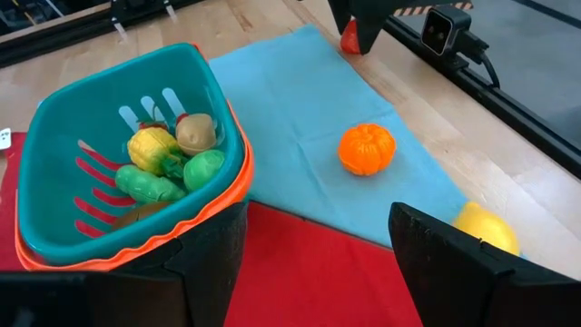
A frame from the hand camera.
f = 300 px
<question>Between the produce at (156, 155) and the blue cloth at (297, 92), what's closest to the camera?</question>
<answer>The produce</answer>
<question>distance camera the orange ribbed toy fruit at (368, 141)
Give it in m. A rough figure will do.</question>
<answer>0.27 m</answer>
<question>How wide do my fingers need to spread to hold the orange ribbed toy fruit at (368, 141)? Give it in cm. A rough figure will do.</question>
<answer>5 cm</answer>
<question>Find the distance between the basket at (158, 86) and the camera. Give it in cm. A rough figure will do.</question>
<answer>35 cm</answer>
